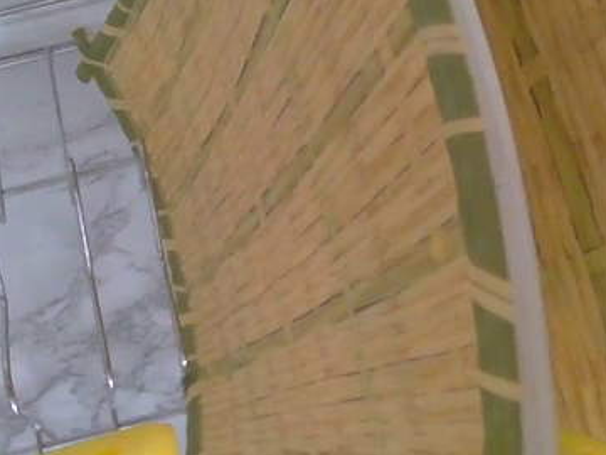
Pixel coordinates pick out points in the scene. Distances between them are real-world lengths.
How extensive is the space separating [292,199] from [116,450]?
0.097 meters

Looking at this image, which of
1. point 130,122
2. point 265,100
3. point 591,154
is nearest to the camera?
point 591,154

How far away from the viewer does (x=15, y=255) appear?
31.7 centimetres

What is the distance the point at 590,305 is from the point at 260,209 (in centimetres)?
9.9

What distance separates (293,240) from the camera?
0.579 ft

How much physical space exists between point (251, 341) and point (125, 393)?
10.9 cm

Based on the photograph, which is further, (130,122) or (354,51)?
(130,122)

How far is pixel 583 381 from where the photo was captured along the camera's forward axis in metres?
0.133

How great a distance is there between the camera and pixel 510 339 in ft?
0.261

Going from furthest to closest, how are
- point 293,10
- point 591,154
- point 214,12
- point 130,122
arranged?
point 130,122 → point 214,12 → point 293,10 → point 591,154

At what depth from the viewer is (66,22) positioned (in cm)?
31.1

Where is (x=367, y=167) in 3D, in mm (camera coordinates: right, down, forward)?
(13, -12, 131)

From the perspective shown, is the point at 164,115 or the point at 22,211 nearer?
the point at 164,115

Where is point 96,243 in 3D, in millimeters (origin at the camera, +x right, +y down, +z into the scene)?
(-95, 7, 315)

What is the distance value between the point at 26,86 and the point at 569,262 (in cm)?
28.2

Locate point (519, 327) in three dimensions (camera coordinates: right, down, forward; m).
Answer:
(0.026, 0.012, 0.078)

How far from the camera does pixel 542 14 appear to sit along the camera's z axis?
0.133 meters

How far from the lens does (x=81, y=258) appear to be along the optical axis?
0.314 metres

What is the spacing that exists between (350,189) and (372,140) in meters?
0.016

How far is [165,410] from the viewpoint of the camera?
0.298 metres

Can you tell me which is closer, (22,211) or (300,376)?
(300,376)

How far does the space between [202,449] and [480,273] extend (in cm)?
22.3

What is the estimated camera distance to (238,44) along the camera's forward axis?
188mm
